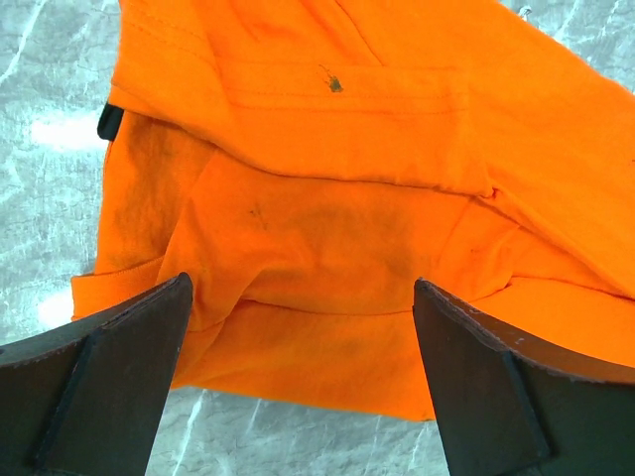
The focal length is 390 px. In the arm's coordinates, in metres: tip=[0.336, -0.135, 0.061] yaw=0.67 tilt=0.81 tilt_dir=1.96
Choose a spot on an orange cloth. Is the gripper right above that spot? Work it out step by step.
Orange cloth: at (314, 156)
Where the gripper would land: (282, 269)
Offset right in the image ~ 0.014 m
Offset up in the image ~ 0.054 m
Image right, in the arm's axes = (cos(yaw), sin(yaw)) = (cos(0.67), sin(0.67)) = (0.784, 0.621)
Image up, in the arm's axes = (-sin(yaw), cos(yaw)) = (-0.621, 0.784)
Move = offset right * image right + offset up * image up = 0.014 * (0.784, 0.621) + 0.054 * (-0.621, 0.784) = (-0.023, 0.051) m
Target = tip + move = (0.336, -0.135) + (-0.023, 0.051) = (0.313, -0.084) m
Length of the move = sqrt((-0.023)**2 + 0.051**2) = 0.056 m
Lined up (within 0.02 m)? 0.056 >= 0.02, so no
